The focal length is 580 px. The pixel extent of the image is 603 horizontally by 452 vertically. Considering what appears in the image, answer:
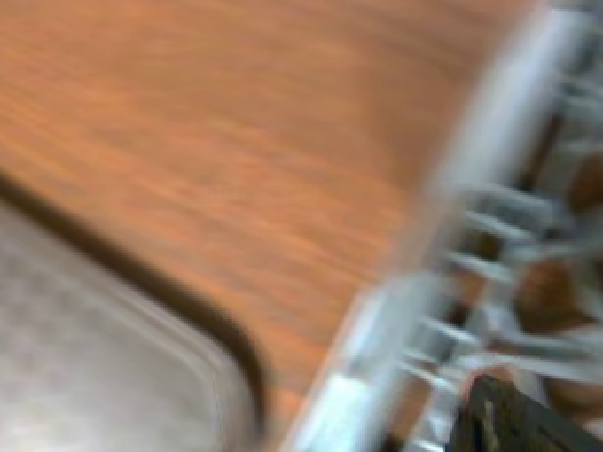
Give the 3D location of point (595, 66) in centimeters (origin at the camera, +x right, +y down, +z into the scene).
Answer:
(13.0, -7.2, 28.2)

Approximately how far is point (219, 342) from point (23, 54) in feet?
0.643

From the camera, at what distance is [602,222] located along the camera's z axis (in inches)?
10.82

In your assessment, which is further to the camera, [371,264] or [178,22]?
[178,22]

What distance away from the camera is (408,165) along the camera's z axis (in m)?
0.292

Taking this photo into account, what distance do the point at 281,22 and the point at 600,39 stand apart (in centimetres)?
14.8

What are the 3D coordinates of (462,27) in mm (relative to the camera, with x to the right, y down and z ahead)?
(79, -100, 304)

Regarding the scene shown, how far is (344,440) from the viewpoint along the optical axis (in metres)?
0.219

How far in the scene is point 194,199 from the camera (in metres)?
0.290

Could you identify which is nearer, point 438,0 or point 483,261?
point 483,261

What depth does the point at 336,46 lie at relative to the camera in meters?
0.303

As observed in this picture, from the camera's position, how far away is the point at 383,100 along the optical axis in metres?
0.298

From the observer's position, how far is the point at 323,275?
11.14 inches

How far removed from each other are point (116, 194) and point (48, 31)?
4.19 inches

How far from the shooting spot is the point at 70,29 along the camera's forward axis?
306 millimetres

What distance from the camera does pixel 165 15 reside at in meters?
0.307

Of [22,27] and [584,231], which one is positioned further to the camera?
[22,27]

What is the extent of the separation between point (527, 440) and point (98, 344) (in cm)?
23.6

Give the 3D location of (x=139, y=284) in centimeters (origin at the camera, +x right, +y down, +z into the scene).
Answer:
(-8.2, 3.0, 28.2)

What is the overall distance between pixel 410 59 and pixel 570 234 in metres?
0.111

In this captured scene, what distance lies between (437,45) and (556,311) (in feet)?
0.454
